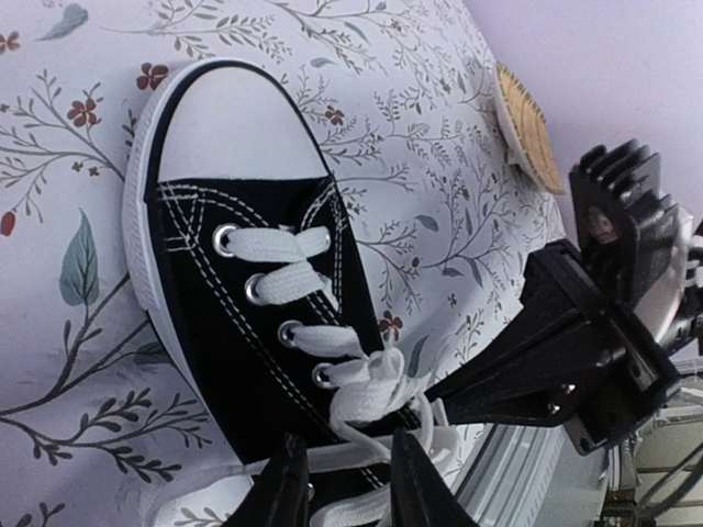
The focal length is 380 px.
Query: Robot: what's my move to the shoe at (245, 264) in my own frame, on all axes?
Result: Looks like 30 millimeters left, 41 millimeters up and 30 millimeters forward.
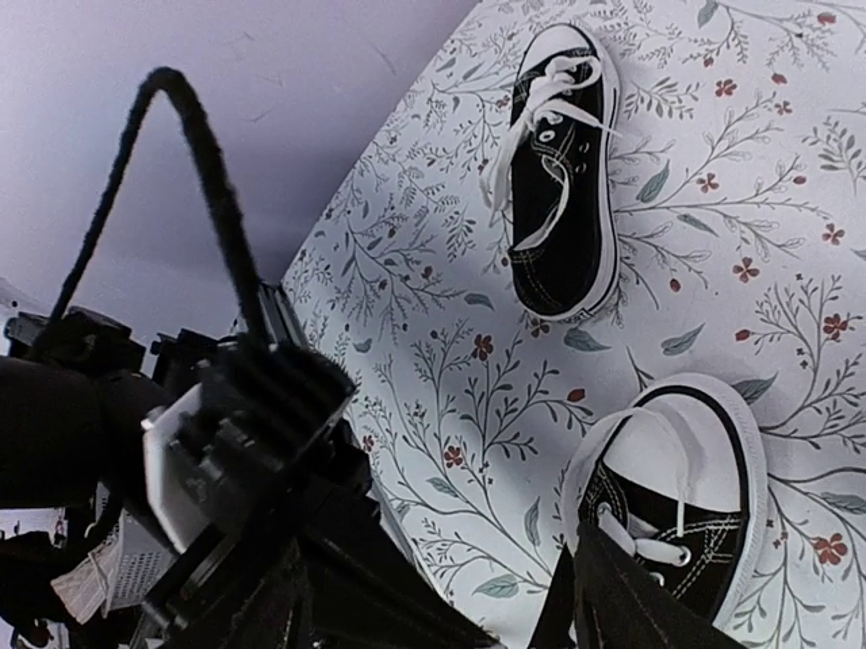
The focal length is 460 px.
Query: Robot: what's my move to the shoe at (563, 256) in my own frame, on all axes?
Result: Looks like 68 millimeters right, 18 millimeters up and 168 millimeters forward.
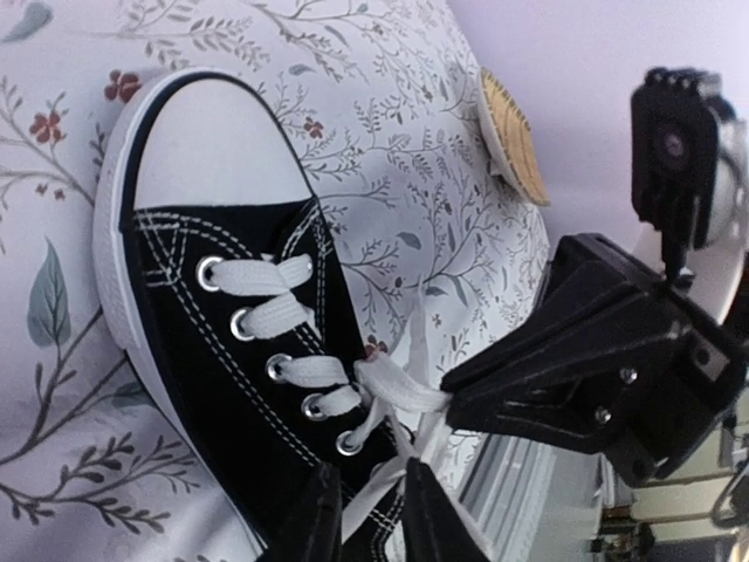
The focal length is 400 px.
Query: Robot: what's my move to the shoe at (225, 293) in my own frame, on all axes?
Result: Looks like 39 millimeters left, 39 millimeters up and 27 millimeters forward.
